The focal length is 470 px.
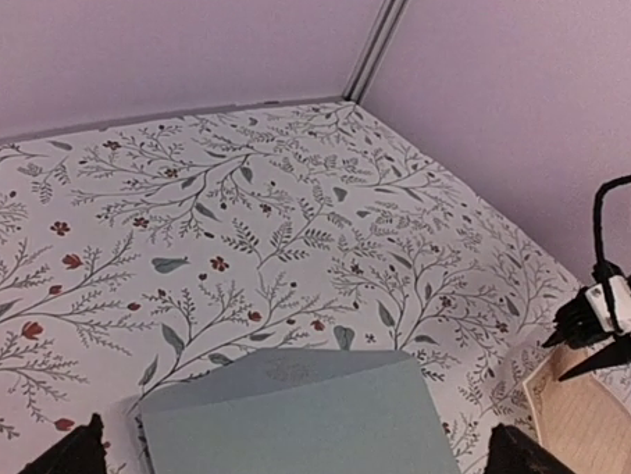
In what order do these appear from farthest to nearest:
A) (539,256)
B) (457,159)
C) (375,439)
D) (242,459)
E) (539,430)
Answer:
(457,159) > (539,256) > (539,430) > (375,439) > (242,459)

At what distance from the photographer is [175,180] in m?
0.472

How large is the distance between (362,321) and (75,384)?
24.9cm

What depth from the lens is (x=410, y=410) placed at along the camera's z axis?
34.7 cm

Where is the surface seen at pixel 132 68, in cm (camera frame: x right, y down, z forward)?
(-21.2, -19.6, 50.1)

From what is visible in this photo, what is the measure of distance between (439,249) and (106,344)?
1.319 ft

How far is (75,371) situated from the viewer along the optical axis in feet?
0.908

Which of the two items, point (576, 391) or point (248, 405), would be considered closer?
point (248, 405)

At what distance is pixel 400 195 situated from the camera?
63.6 cm

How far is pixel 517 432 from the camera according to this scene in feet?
0.291

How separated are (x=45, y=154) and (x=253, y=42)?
333mm

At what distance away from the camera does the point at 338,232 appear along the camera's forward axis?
0.511 m

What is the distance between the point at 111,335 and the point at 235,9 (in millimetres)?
438

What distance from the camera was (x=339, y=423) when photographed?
1.055ft

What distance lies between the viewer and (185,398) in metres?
0.299

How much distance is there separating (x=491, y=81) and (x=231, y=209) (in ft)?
1.716

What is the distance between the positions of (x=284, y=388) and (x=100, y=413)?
0.131 m

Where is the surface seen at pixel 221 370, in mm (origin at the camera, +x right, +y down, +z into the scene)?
(-67, 96, 327)

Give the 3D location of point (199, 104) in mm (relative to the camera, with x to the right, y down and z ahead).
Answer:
(-161, -183, 627)

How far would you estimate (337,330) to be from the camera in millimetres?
403

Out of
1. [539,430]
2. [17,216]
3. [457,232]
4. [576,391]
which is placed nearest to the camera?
[17,216]

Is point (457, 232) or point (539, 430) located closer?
point (539, 430)

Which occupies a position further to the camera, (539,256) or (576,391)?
(539,256)
